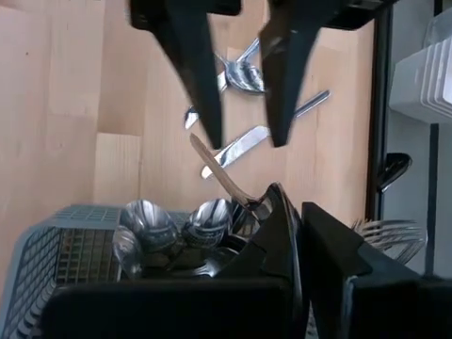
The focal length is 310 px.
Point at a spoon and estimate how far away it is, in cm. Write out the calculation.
Location: (146, 219)
Edges: (131, 202), (169, 248)
Size in the image = sqrt((169 - 131)^2 + (248 - 202)^2) = 60 px
Real size: about 4.7 cm
Depth = focal length * real size / size in the image = 310 * 4.7 / 60 = 24.3 cm
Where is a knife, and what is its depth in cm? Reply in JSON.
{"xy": [259, 133], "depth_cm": 40.5}
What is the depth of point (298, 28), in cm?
14.0
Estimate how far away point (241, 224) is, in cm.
24.6
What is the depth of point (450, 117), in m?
1.514
